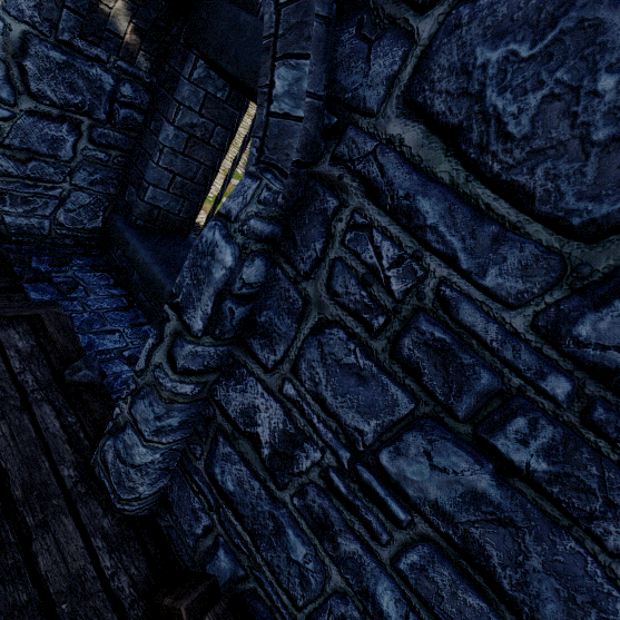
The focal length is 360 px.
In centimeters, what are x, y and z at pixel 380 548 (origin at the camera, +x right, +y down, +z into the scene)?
(31, 105, 162)

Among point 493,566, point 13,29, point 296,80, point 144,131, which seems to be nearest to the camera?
point 493,566

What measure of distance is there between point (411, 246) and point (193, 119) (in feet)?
10.7

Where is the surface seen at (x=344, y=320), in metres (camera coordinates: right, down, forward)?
(0.16, 0.04, 1.61)

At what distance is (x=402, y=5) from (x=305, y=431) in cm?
187

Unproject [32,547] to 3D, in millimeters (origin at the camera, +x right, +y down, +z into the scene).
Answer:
(-1671, 1424, 2190)

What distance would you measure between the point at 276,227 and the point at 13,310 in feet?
9.94

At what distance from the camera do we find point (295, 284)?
1.74 metres

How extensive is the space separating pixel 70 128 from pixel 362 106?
3.53 m

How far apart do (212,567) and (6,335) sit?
2.58 meters

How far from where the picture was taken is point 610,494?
1.14 meters

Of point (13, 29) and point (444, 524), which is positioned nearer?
point (444, 524)

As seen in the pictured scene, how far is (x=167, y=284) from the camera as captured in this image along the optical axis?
3643 mm

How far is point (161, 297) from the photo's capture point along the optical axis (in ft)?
12.1

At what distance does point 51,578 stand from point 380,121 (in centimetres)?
303

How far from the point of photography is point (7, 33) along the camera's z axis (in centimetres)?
286

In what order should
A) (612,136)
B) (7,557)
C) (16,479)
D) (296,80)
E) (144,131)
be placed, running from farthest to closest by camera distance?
(144,131), (16,479), (7,557), (296,80), (612,136)

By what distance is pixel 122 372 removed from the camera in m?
3.52

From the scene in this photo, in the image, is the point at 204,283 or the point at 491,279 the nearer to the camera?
the point at 491,279

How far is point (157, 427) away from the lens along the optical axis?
2113 millimetres

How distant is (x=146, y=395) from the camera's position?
210cm

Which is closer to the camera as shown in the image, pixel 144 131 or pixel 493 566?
pixel 493 566

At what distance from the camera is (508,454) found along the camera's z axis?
1289 mm
